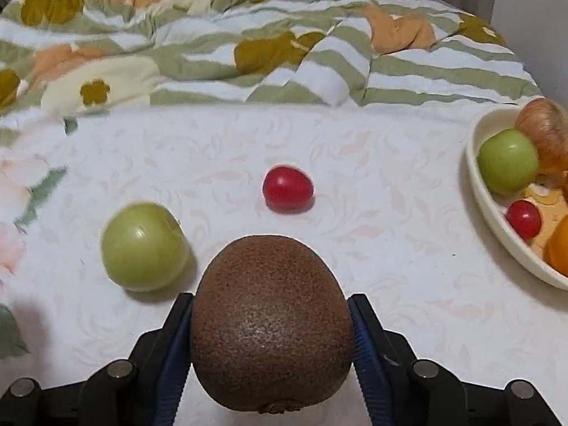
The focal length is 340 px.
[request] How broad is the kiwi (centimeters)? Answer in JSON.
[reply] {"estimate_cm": 4.9}
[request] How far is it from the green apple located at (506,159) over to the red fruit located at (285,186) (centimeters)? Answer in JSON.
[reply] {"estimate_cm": 17.0}
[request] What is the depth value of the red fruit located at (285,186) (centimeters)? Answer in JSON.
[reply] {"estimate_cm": 23.1}
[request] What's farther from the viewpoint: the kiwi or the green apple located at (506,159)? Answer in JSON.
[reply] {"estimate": "green apple"}
